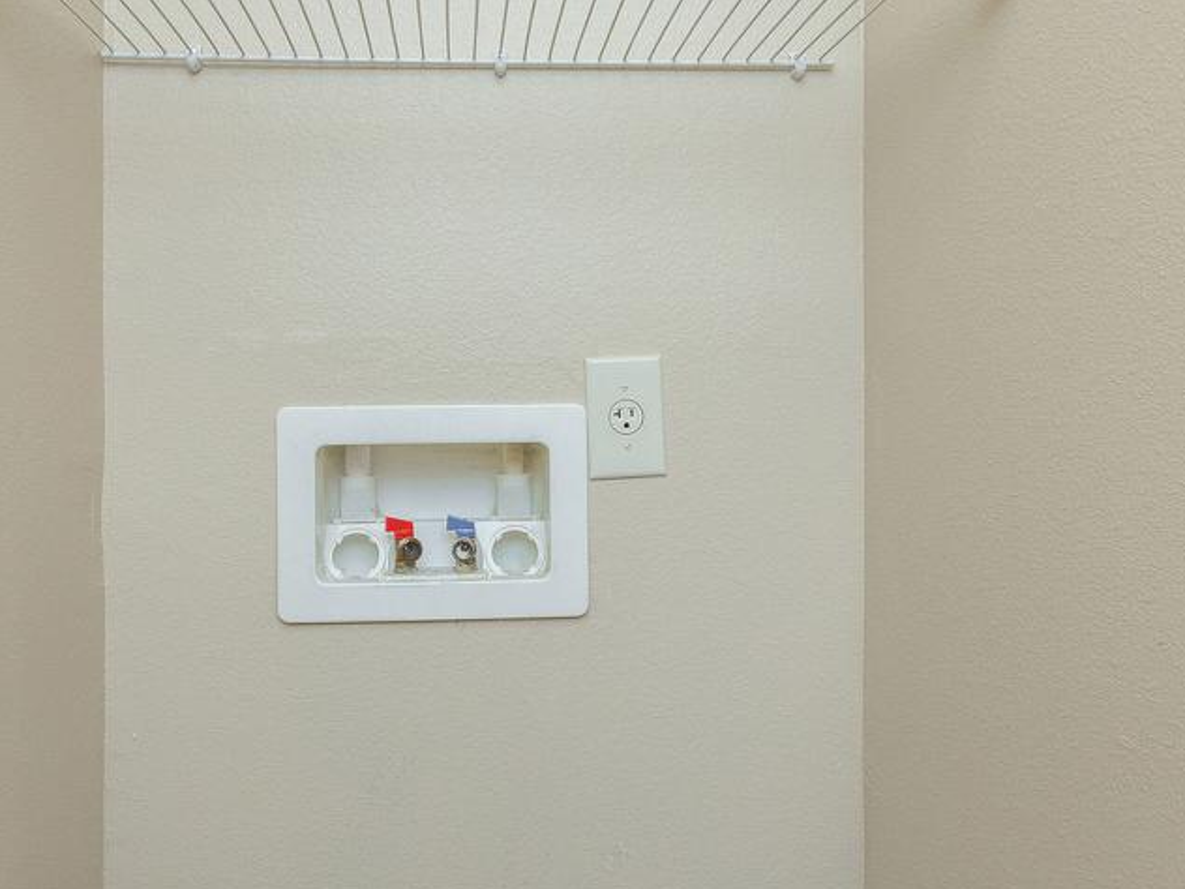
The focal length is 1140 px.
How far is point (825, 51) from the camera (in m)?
0.907
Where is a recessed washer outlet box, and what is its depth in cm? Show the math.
Position in the image: (432, 511)
Edge pixels: (276, 518), (584, 507)
Apparent size = sqrt((584 - 276)**2 + (518 - 507)**2) = 308 px
Real size ~ 24.6 cm
Distance = focal length * real size / apparent size = 1140 * 24.6 / 308 = 91.1 cm
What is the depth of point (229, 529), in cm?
89.4
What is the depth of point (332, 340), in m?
0.896
